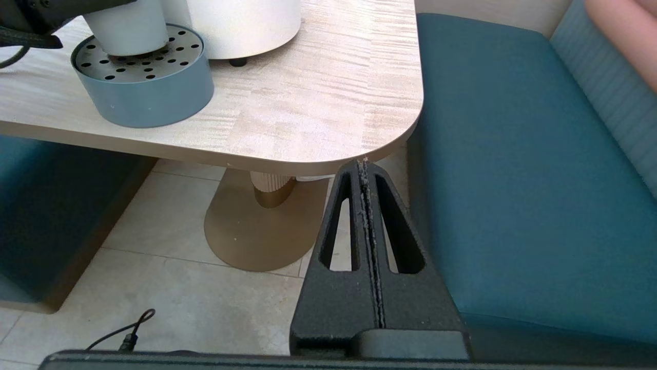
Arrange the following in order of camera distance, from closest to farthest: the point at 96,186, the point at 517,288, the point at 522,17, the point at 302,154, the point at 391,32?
the point at 302,154 → the point at 391,32 → the point at 517,288 → the point at 96,186 → the point at 522,17

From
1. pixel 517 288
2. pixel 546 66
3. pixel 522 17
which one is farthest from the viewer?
pixel 522 17

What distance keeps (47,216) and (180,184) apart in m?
0.459

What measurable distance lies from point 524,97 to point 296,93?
852 mm

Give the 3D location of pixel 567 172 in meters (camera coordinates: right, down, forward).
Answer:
(0.564, -0.029, 0.776)

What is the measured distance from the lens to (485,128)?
858 mm

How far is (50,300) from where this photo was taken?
2.899 ft

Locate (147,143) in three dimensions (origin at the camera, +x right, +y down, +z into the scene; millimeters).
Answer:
(-173, -40, 322)

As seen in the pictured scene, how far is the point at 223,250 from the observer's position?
1.063 m

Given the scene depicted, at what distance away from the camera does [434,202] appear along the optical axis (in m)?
0.727

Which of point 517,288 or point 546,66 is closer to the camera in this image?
point 517,288

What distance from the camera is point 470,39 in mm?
1180

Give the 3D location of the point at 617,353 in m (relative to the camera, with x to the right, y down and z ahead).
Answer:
(0.510, 0.296, 0.579)

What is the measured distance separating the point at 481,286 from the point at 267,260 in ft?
2.170

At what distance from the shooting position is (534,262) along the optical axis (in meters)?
0.614

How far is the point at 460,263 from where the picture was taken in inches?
23.84

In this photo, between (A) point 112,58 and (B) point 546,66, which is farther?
(B) point 546,66

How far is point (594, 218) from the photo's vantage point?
693 mm

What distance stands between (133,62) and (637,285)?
858mm

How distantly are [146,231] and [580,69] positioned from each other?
1523 millimetres

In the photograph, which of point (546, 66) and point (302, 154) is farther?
point (546, 66)

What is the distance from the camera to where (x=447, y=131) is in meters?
0.844

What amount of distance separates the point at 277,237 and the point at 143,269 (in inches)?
16.40
